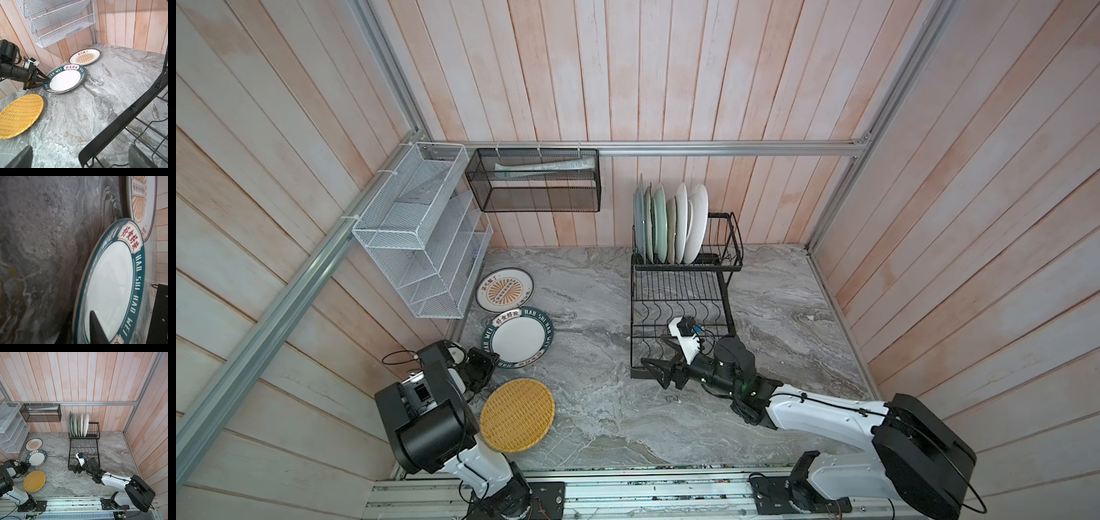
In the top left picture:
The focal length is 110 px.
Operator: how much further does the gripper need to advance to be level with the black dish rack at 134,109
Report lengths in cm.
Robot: It's 12.9 cm.
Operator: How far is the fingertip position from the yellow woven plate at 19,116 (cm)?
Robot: approx 38.0 cm
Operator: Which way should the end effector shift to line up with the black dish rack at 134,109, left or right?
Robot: Hmm, right.
